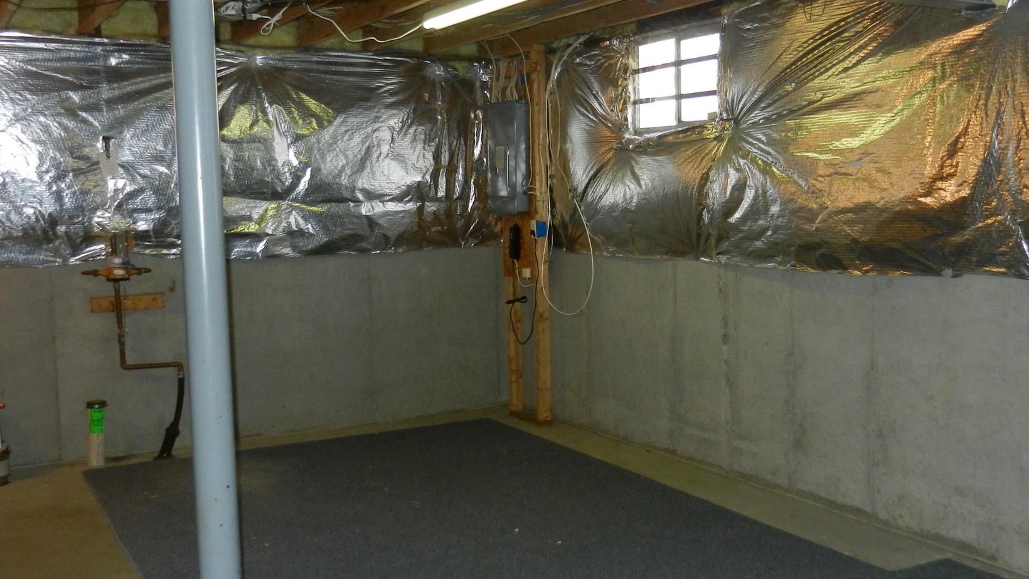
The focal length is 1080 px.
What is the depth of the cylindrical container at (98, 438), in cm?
607.7
